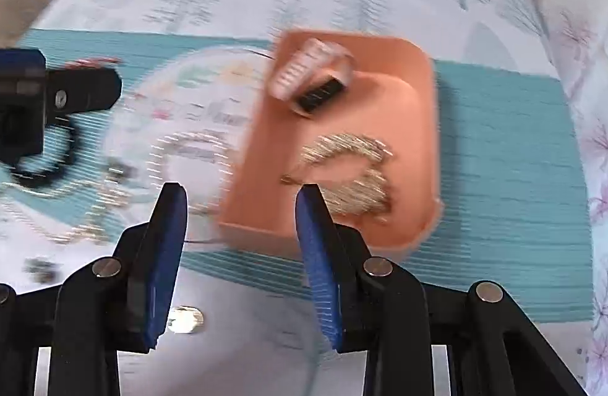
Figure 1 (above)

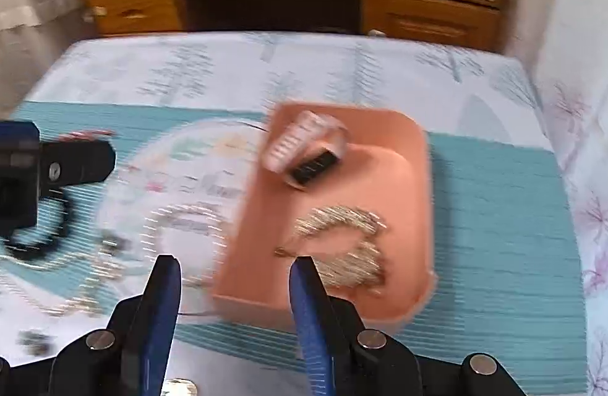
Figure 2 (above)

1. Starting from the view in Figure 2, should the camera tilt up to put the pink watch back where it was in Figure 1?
no
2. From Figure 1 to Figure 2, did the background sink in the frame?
yes
